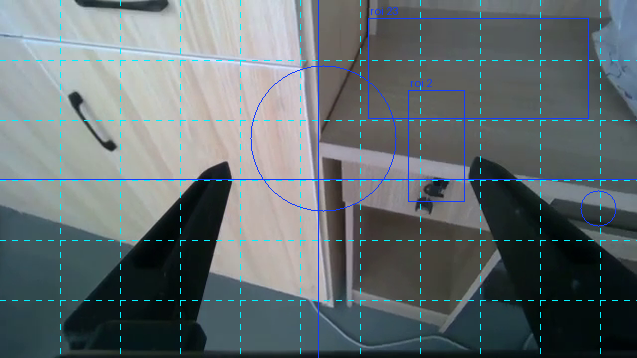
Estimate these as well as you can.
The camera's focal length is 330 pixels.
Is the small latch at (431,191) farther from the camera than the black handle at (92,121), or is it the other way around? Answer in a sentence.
When the small latch at (431,191) and the black handle at (92,121) are compared by camera distance, the farther is the black handle.
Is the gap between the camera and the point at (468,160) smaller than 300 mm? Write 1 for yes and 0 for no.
0
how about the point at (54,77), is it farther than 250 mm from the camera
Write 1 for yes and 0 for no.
1
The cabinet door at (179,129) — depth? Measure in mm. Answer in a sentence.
The z-distance from the camera to the cabinet door at (179,129) is 498 mm.
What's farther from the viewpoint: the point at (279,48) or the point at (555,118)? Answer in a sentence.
Between the point at (279,48) and the point at (555,118), the greater distance from the camera belongs to the point at (555,118).
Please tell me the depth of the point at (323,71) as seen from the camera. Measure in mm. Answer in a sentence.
The point at (323,71) has a depth from the camera of 409 mm.
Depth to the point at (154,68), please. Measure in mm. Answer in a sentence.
The camera is separated from the point at (154,68) by 418 mm.
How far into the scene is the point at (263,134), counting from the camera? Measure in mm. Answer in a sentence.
The z-distance from the camera to the point at (263,134) is 457 mm.
